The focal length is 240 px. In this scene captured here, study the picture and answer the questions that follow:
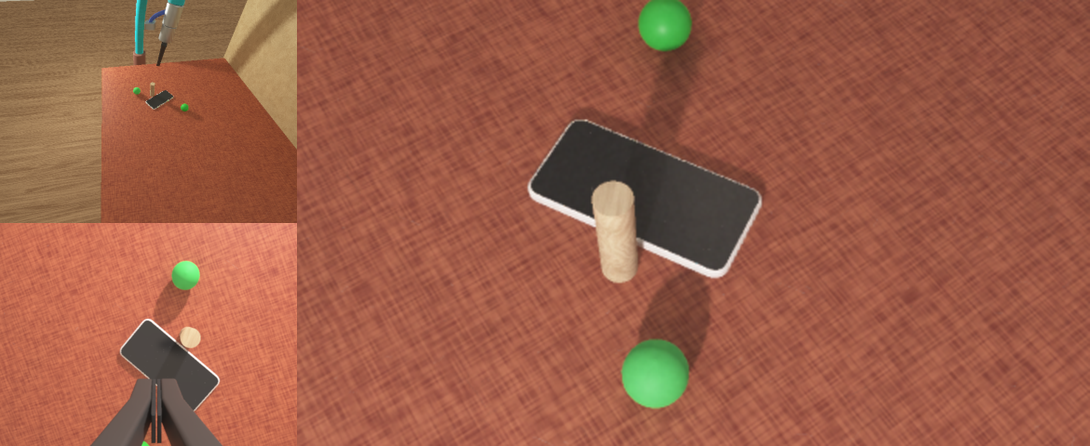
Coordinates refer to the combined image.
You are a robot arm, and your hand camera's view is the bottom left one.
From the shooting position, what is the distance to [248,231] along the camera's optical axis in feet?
1.14

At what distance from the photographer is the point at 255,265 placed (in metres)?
0.35

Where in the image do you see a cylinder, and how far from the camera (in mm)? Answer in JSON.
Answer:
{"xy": [189, 337], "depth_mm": 284}

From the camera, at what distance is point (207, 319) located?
1.184 ft

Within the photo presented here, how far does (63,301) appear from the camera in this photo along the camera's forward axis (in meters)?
0.39

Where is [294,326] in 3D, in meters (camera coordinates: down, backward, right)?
(-0.011, -0.346, 0.217)

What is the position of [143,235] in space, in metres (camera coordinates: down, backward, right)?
(-0.149, -0.367, -0.007)

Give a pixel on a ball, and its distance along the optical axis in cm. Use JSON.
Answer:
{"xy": [185, 276], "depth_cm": 32.3}

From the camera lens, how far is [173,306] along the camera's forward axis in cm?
36.6

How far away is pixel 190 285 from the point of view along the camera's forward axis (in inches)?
13.06

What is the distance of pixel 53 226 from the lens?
15.08 inches

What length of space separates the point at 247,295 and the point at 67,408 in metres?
0.34

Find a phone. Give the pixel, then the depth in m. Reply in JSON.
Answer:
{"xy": [169, 362], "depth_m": 0.363}

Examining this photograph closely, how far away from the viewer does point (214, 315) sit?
0.36m
